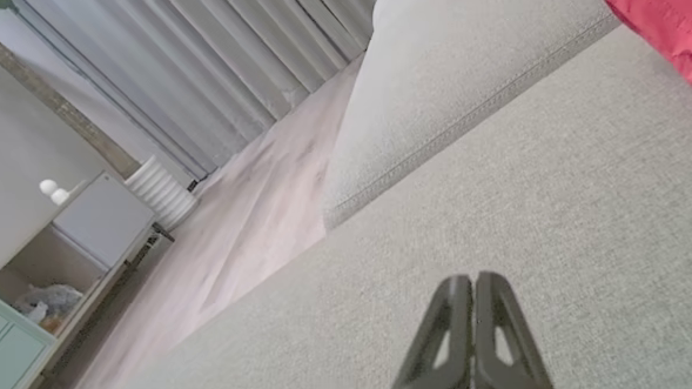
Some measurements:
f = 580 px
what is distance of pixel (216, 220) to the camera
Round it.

approx. 2.9 meters

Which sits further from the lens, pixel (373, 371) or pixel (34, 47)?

pixel (34, 47)

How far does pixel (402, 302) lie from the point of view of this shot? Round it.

approx. 0.3 meters

